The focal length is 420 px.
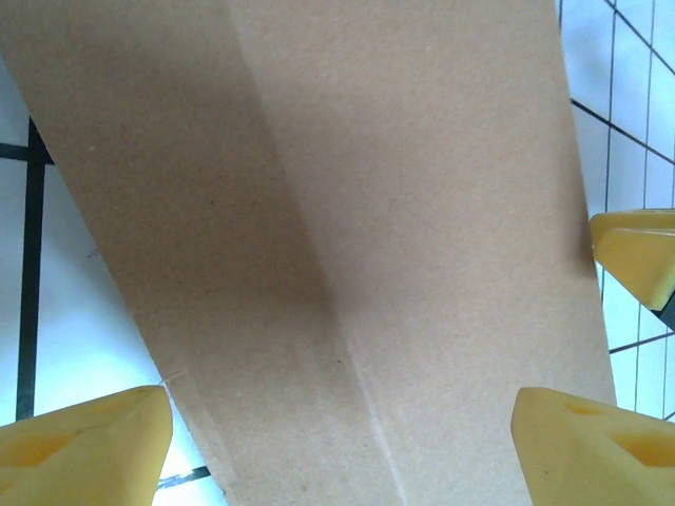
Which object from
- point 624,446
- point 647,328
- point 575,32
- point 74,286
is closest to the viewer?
point 624,446

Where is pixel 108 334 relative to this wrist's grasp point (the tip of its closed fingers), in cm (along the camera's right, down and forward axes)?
(-7.0, -1.0, 3.0)

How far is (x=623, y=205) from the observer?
0.385m

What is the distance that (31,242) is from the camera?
0.112 meters

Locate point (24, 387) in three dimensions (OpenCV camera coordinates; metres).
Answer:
(-0.084, 0.036, 0.112)

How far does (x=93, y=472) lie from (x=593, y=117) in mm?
397

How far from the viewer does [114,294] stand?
12.5 cm

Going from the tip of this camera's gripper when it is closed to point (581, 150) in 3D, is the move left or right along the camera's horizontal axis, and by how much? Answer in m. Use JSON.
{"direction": "right", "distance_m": 0.192}

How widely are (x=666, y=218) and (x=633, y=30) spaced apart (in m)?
0.276

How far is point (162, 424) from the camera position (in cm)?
9.0

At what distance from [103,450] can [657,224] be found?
0.261 meters

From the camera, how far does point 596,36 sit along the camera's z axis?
1.106 feet

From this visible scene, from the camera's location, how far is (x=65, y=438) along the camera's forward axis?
7.0cm

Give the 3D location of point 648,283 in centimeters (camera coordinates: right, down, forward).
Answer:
(13.0, 1.1, 17.1)

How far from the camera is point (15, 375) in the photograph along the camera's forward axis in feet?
0.363

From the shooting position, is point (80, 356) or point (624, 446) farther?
point (80, 356)

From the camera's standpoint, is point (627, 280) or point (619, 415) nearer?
point (619, 415)

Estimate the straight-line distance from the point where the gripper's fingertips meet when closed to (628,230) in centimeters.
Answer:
16.1

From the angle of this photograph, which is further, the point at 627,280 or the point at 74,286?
the point at 627,280

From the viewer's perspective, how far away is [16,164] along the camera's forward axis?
110 millimetres

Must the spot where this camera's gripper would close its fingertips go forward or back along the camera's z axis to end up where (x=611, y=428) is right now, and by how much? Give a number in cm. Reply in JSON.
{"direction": "back", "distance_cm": 2.2}

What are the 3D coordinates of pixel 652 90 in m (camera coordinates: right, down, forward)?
(0.326, -0.170, 0.425)

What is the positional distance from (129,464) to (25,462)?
0.64 inches

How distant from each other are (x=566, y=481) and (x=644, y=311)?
44.9 cm

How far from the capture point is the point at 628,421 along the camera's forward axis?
0.242ft

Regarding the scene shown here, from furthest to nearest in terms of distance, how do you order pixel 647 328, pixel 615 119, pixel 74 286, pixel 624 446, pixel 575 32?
pixel 647 328 → pixel 615 119 → pixel 575 32 → pixel 74 286 → pixel 624 446
